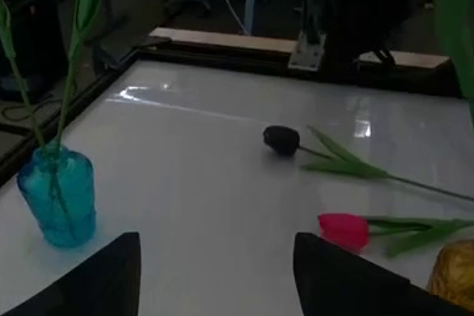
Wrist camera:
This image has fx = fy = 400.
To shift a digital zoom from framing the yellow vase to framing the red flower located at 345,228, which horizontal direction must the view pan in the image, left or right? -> left
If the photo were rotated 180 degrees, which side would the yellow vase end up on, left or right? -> left
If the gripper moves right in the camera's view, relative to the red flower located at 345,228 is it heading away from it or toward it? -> toward it
